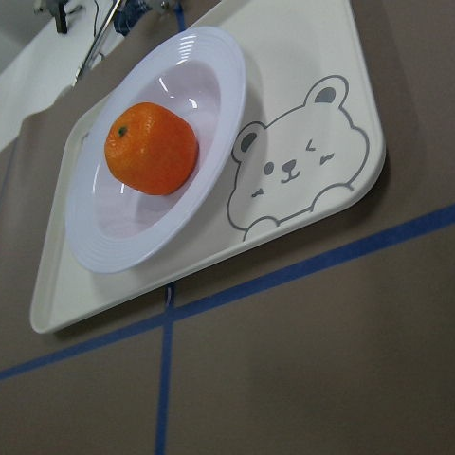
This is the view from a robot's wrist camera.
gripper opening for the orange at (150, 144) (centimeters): 6.6
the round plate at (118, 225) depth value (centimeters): 35.1
